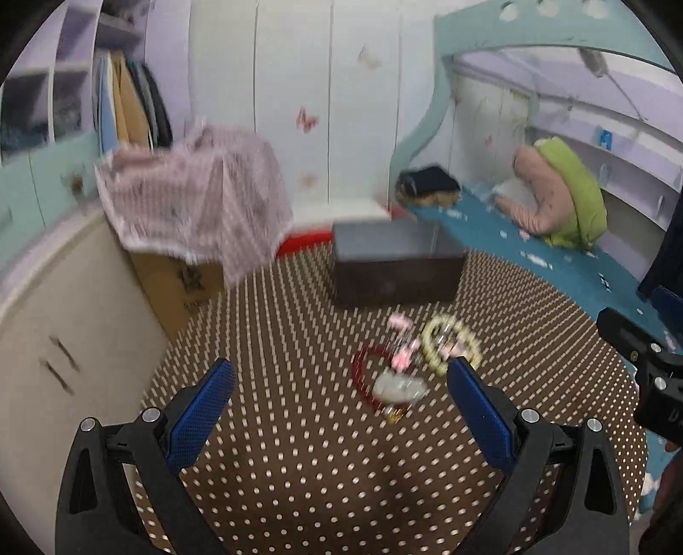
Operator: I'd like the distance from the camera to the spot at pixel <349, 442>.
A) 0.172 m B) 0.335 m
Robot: A)
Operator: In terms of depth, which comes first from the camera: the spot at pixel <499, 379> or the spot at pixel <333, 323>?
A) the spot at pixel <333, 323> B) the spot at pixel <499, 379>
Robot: B)
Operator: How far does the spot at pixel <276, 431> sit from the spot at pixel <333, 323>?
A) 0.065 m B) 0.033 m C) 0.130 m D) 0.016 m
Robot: C)
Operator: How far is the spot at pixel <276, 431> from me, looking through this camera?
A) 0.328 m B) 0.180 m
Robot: B)
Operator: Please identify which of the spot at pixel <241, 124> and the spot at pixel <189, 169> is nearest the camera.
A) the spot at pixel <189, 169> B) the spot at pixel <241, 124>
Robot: A)
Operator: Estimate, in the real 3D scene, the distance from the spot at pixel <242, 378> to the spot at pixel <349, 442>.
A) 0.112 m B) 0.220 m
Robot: A)
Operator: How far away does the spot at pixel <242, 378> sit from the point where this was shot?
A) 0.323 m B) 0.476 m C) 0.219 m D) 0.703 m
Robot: C)
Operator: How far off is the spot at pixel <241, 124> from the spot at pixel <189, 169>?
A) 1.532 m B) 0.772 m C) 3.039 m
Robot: B)
